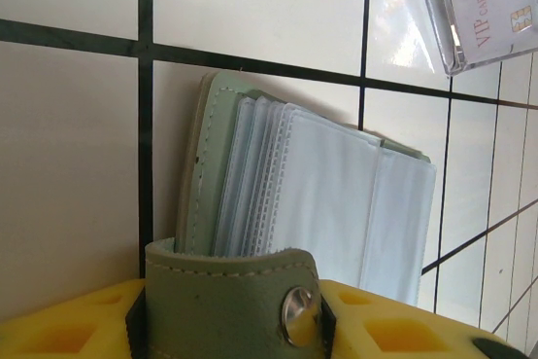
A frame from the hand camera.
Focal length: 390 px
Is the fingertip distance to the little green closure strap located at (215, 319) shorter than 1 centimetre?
No.
